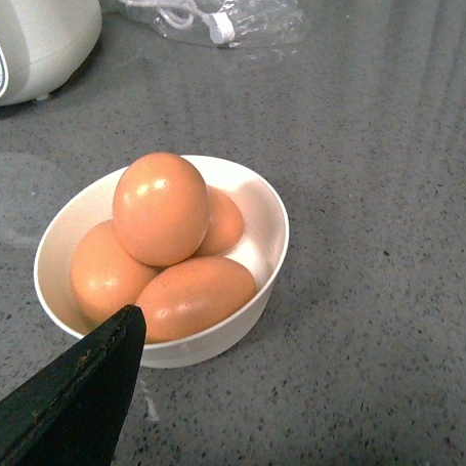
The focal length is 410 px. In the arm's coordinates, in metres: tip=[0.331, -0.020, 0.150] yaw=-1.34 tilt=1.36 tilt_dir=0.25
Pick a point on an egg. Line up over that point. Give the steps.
Egg: pixel (161, 204)
Going straight down, the gripper lands at: (305, 453)
Offset right in the image ≈ -0.053 m
Offset up in the image ≈ 0.065 m
Image right, in the arm's axes = (cos(yaw), sin(yaw)) = (cos(-1.34), sin(-1.34)) = (0.229, -0.973)
Image up, in the arm's axes = (-sin(yaw), cos(yaw)) = (0.973, 0.229)
Move = offset right × image right + offset up × image up = -0.053 × (0.229, -0.973) + 0.065 × (0.973, 0.229) = (0.051, 0.066) m
Target = tip + move = (0.331, -0.020) + (0.051, 0.066) = (0.382, 0.046) m
Length of the move = √(0.051² + 0.066²) = 0.083 m
Lined up already (within 0.02 m)? 0.083 ≥ 0.02, so no
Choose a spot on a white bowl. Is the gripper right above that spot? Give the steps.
White bowl: pixel (261, 248)
Going straight down, the gripper lands at: (305, 453)
Offset right in the image ≈ -0.018 m
Offset up in the image ≈ 0.095 m
Image right, in the arm's axes = (cos(yaw), sin(yaw)) = (cos(-1.34), sin(-1.34)) = (0.229, -0.973)
Image up, in the arm's axes = (-sin(yaw), cos(yaw)) = (0.973, 0.229)
Move = offset right × image right + offset up × image up = -0.018 × (0.229, -0.973) + 0.095 × (0.973, 0.229) = (0.088, 0.039) m
Target = tip + move = (0.331, -0.020) + (0.088, 0.039) = (0.419, 0.019) m
Length of the move = √(0.088² + 0.039²) = 0.096 m
Lined up (within 0.02 m)? 0.096 ≥ 0.02, so no
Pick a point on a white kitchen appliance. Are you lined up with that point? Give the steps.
White kitchen appliance: pixel (17, 33)
Going straight down, the gripper lands at: (305, 453)
Offset right in the image ≈ -0.201 m
Offset up in the image ≈ 0.264 m
Image right, in the arm's axes = (cos(yaw), sin(yaw)) = (cos(-1.34), sin(-1.34)) = (0.229, -0.973)
Image up, in the arm's axes = (-sin(yaw), cos(yaw)) = (0.973, 0.229)
Move = offset right × image right + offset up × image up = -0.201 × (0.229, -0.973) + 0.264 × (0.973, 0.229) = (0.211, 0.256) m
Target = tip + move = (0.331, -0.020) + (0.211, 0.256) = (0.542, 0.236) m
Length of the move = √(0.211² + 0.256²) = 0.332 m
Lined up (within 0.02 m)? 0.332 ≥ 0.02, so no
